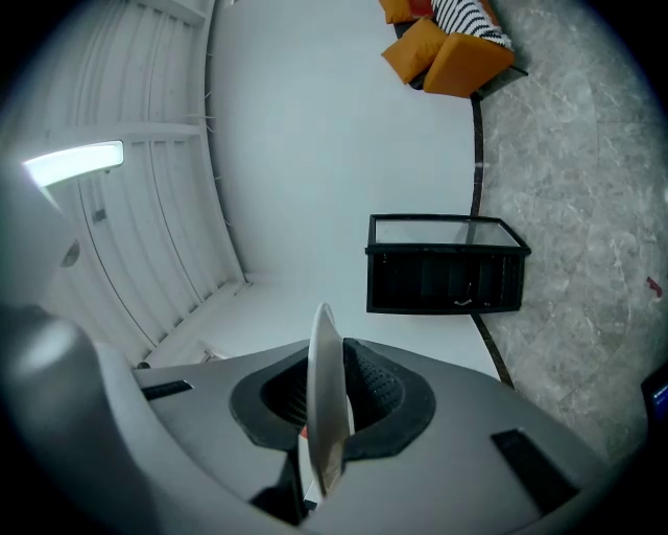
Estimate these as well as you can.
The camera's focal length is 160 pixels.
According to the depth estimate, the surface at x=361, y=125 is 1.04 m from the camera.
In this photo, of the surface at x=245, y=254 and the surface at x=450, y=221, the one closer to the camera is the surface at x=450, y=221.
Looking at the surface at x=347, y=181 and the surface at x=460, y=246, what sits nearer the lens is the surface at x=460, y=246.
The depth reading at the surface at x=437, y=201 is 1.21 m.
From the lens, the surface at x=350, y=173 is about 1.26 m away.
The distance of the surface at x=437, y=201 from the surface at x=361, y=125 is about 0.92 m.
